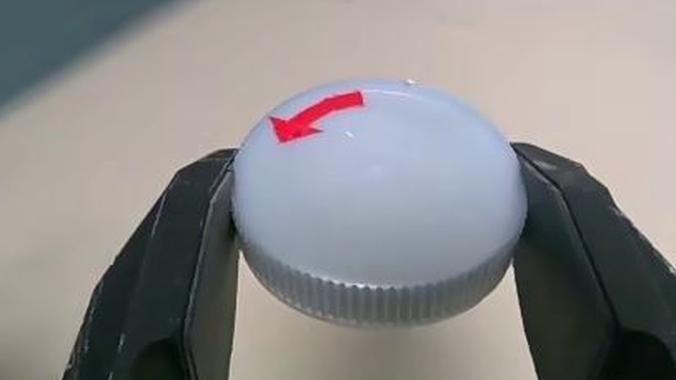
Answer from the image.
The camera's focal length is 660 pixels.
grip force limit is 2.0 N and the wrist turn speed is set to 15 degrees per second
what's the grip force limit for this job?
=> 2.0 N
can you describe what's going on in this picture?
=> two dark gripper fingers are holding a round, whitish cap-like object with a red arrow on its top. behind it is a plain beige surface, with a dark bluish-grey area in the upper left corner.
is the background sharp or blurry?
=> it's soft and blurry
Edge to edge, how wide is the cap at 378,202, in inches?
=> 1.9 in
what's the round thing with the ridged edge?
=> it looks like a smooth, pale plastic cap or lid with a domed top.
